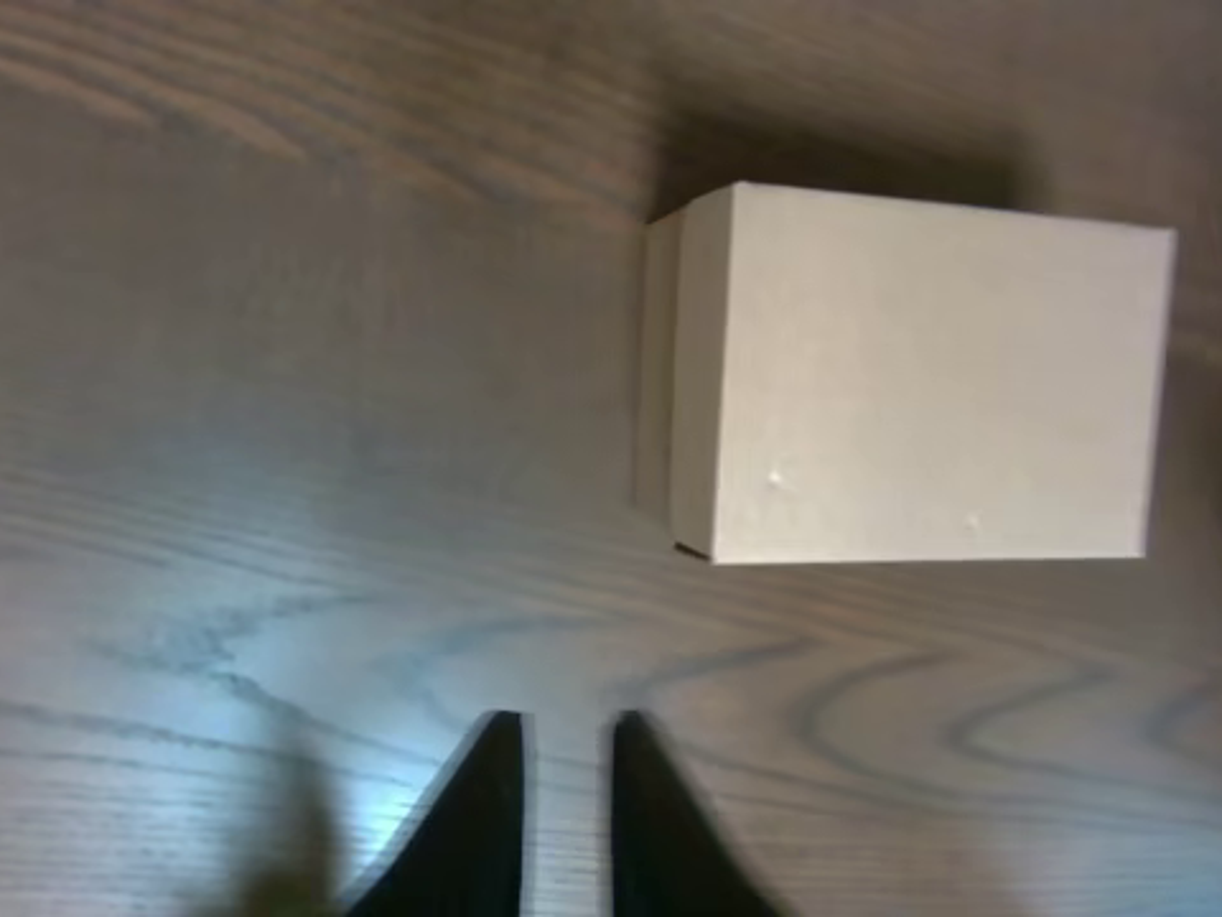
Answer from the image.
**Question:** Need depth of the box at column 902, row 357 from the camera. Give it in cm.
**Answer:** 30.5 cm from the camera.

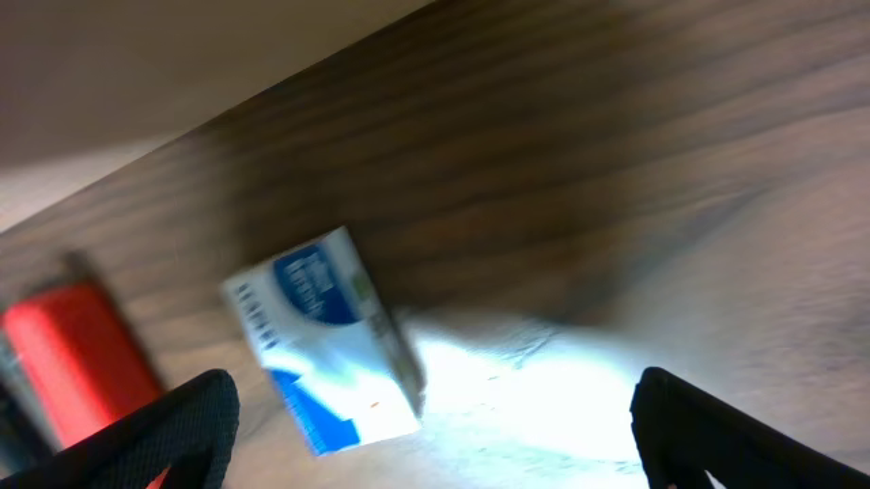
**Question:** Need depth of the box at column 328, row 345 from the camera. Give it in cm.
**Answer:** 10.4 cm from the camera.

